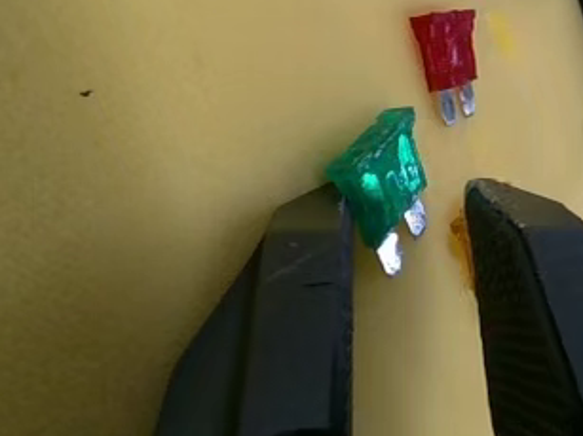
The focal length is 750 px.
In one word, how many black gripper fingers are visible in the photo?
Two

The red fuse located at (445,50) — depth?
0.130m

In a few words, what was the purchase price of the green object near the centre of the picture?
The photo cannot show this.

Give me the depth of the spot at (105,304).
0.074m

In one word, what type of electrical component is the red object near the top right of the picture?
Fuse

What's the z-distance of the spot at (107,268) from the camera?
0.075m

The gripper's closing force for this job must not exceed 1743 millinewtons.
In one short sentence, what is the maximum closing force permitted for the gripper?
The maximum permitted closing force is 1743 millinewtons.

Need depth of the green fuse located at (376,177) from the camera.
0.099m

